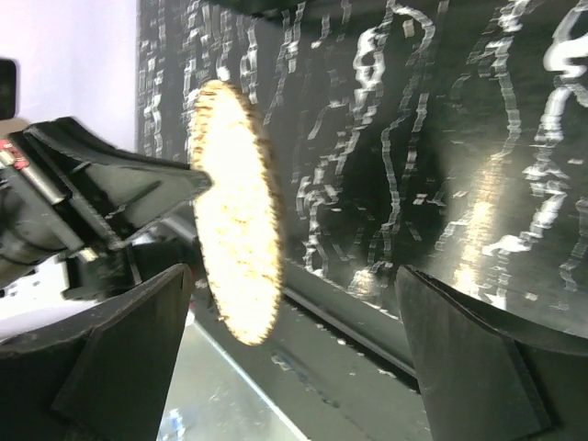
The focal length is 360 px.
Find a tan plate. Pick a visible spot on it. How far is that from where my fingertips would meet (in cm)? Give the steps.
Where the fingertips would meet: pixel (293, 271), depth ≈ 14.9 cm
Tan plate: pixel (237, 213), depth ≈ 23.9 cm
Ahead = object depth − fingertip depth = 23.9 − 14.9 = 9.0 cm
Right of the fingertips ≈ -3.8 cm
Down from the fingertips ≈ -2.7 cm
Straight-line distance = √(ahead² + right² + down²) = √(9.0² + (-3.8)² + (-2.7)²) = 10.1 cm
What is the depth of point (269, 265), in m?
0.210
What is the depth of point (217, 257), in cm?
27.3
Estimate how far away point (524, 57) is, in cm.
18.9
